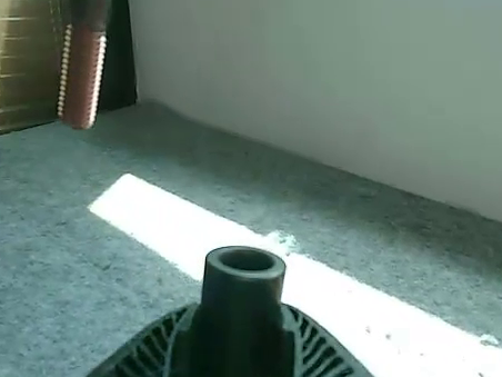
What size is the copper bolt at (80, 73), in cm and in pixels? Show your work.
Actual span ~ 2.6 cm
Edges: (74, 127), (86, 27)
Span in the image = sqrt((86 - 74)**2 + (127 - 27)**2) = 101 px
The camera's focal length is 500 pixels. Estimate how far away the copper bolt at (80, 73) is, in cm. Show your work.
Distance from the camera = focal length * actual span / span in the image = 500 * 2.6 / 101 = 12.9 cm
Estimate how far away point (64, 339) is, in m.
0.32
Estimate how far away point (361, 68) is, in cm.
51.5
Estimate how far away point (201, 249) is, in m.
0.41
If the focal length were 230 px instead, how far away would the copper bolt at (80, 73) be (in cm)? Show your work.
Distance from the camera = focal length * actual span / span in the image = 230 * 2.6 / 101 = 5.9 cm
